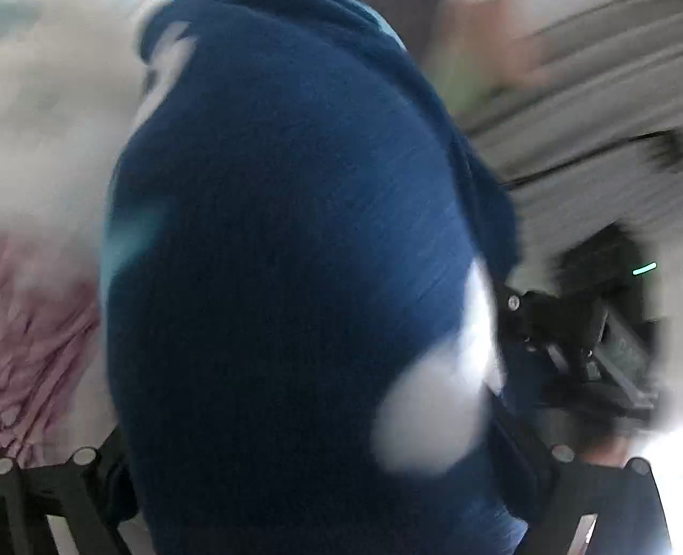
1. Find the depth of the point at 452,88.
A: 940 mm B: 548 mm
A
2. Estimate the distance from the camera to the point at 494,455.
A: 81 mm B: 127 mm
A
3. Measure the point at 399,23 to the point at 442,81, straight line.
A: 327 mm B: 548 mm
A
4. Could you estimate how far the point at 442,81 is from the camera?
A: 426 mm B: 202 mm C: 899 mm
C
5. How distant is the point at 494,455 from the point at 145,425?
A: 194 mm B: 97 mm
B
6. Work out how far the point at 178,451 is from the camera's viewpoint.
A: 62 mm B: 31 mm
A
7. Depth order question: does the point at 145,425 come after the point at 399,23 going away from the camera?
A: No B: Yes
A
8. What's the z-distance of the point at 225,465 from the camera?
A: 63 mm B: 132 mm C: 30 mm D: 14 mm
A
